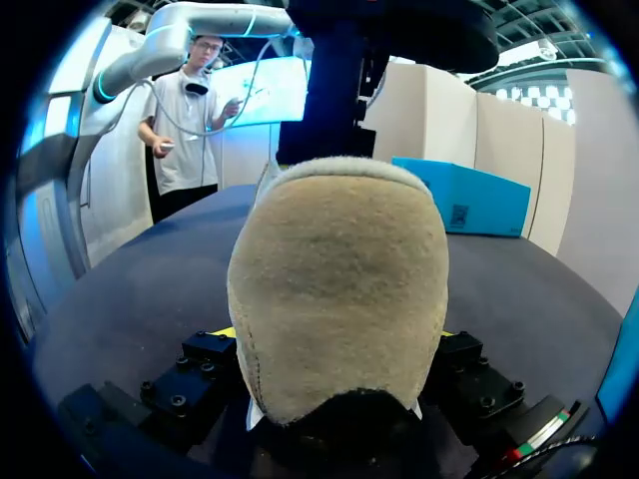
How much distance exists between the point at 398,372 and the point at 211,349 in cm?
6.6

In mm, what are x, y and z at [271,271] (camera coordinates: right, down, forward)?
(-17, 7, 54)

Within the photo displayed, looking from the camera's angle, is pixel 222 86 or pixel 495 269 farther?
pixel 222 86

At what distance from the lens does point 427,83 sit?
1.20 metres

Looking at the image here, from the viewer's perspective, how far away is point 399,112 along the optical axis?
56.94 inches

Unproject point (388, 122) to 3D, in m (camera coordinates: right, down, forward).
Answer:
(0.475, -1.052, 1.528)

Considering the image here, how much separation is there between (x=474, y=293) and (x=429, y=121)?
1690 millimetres

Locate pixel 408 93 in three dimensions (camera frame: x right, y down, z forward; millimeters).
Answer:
(634, -1275, 1337)

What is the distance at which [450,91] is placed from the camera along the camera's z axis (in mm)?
1288

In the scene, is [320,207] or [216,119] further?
[216,119]

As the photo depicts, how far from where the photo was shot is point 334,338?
5.0 centimetres

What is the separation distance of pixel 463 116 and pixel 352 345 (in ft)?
7.37

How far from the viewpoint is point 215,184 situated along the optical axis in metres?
1.03

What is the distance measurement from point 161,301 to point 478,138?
2484 millimetres

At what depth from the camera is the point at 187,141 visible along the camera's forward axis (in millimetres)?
779

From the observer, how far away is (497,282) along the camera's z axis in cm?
21.8

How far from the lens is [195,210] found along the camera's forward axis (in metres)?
0.47

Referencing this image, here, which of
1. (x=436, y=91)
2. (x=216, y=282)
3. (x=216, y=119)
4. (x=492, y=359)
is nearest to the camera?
(x=492, y=359)

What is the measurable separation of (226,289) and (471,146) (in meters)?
2.32

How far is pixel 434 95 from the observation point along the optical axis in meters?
1.27

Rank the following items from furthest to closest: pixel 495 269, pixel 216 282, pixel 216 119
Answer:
pixel 216 119 → pixel 495 269 → pixel 216 282

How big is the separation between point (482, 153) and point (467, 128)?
0.31 meters

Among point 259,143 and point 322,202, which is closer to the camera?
point 322,202
